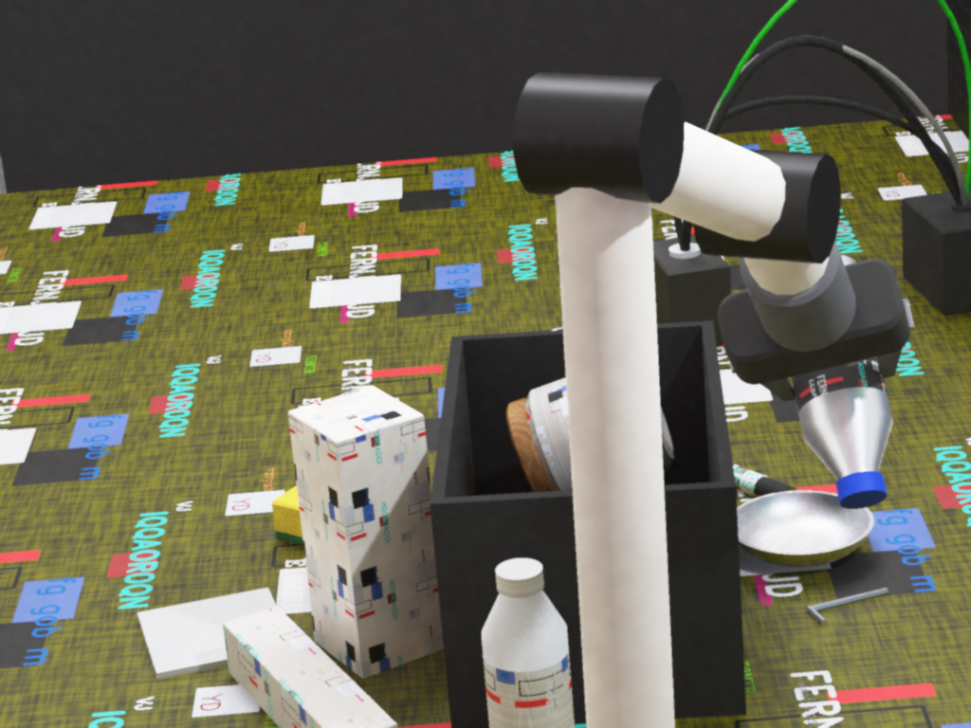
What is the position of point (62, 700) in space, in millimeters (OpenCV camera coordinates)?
(-302, 240, 1774)

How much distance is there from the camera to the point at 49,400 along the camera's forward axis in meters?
2.306

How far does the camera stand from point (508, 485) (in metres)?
1.942

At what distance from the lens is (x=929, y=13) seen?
4.396 m

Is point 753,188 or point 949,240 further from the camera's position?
point 949,240

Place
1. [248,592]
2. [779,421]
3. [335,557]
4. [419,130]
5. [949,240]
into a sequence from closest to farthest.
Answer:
[335,557]
[248,592]
[779,421]
[949,240]
[419,130]

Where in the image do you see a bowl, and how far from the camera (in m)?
(801, 528), 1.925 m

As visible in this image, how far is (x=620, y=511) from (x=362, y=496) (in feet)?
1.659

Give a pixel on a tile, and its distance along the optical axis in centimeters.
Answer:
(196, 631), 184.3 centimeters

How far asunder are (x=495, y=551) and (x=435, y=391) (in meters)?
0.624

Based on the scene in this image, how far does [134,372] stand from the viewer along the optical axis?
2356 mm

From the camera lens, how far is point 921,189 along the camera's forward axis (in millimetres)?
2672

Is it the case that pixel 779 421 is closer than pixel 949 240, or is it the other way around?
pixel 779 421

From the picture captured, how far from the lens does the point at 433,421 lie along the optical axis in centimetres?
218.9

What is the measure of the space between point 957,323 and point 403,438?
0.766m

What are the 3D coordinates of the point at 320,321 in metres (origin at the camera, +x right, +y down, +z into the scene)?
(-0.162, -0.041, 2.441)

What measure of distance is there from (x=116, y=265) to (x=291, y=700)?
3.481 feet

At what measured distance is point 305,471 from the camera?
1.756 meters

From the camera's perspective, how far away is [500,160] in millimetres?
2886
